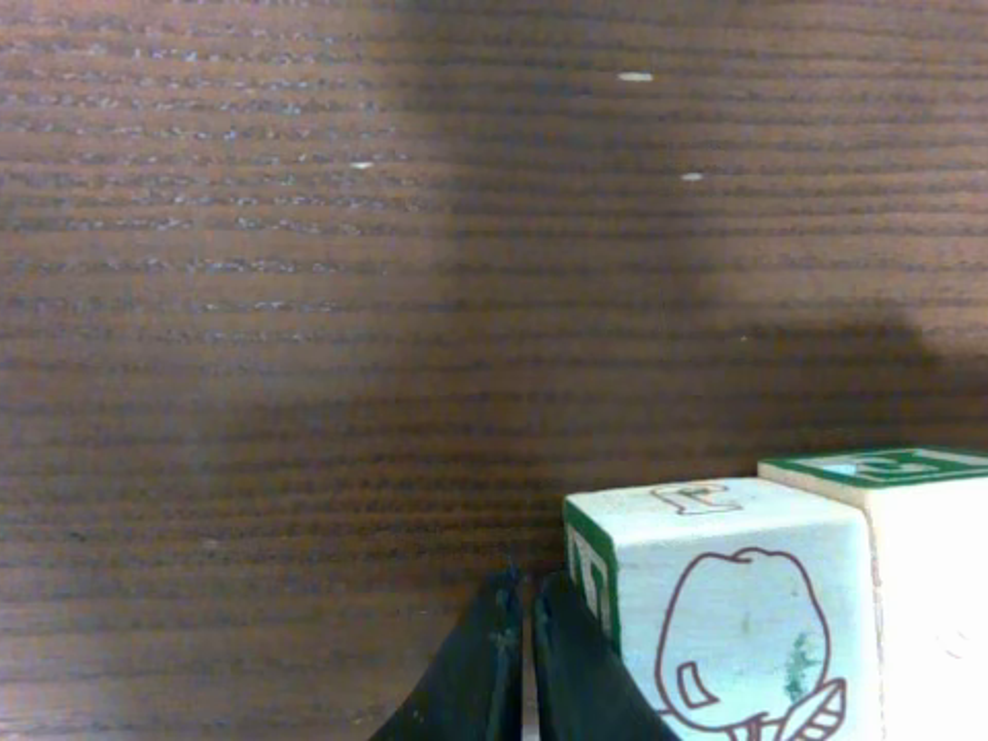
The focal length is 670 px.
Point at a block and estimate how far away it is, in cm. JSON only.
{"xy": [717, 565], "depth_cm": 7.7}
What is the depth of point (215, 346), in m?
0.09
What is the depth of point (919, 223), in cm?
10.9
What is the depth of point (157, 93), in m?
0.09
